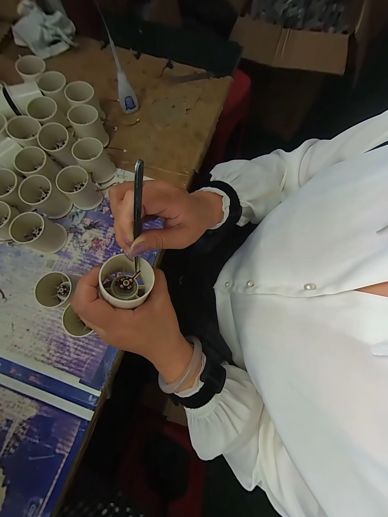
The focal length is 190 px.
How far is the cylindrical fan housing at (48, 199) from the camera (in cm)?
32.1
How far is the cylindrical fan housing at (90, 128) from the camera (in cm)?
35.0
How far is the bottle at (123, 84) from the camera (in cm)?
33.5
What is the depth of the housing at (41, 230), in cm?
30.9
